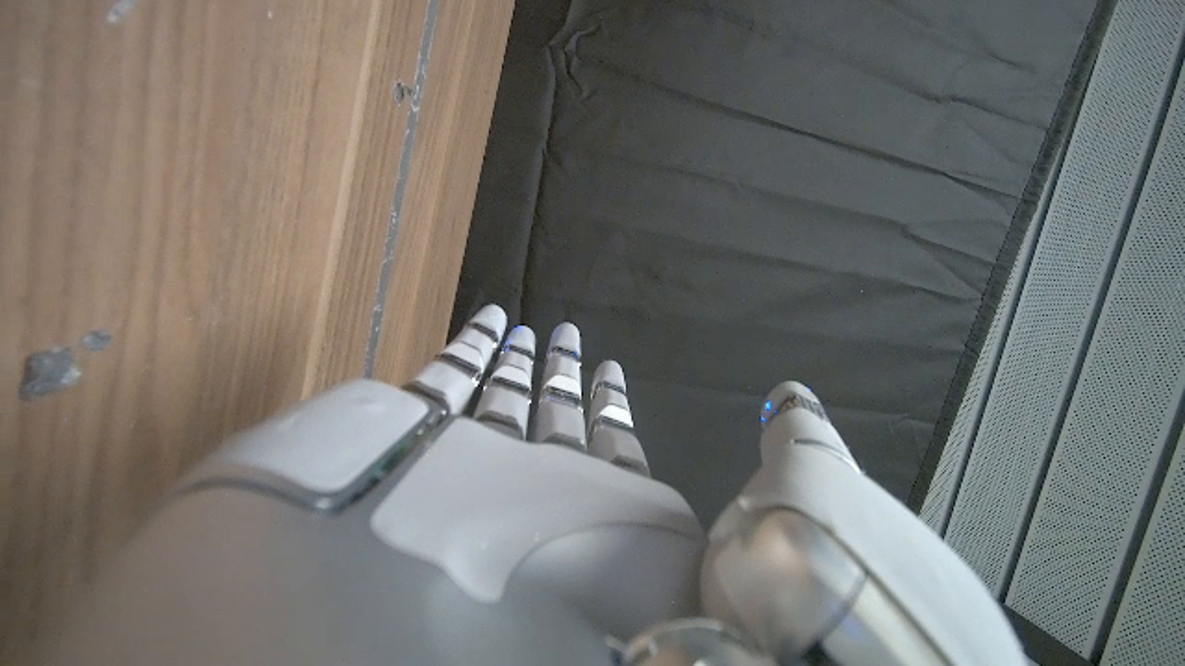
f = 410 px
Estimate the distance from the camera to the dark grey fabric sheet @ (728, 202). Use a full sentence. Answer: The dark grey fabric sheet @ (728, 202) is at a depth of 60.1 cm.
